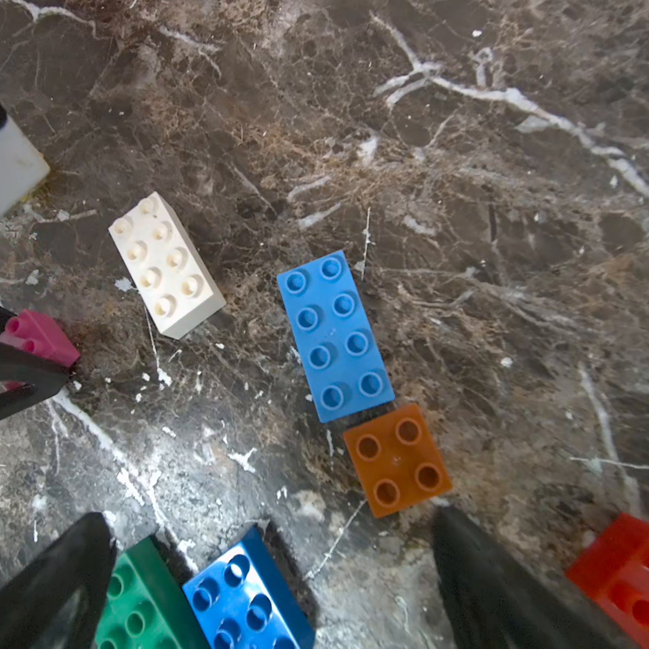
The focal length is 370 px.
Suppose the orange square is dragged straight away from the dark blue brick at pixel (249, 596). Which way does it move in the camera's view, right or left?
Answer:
right
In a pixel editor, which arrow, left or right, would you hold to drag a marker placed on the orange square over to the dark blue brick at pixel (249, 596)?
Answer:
left
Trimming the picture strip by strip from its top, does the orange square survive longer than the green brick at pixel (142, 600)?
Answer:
no
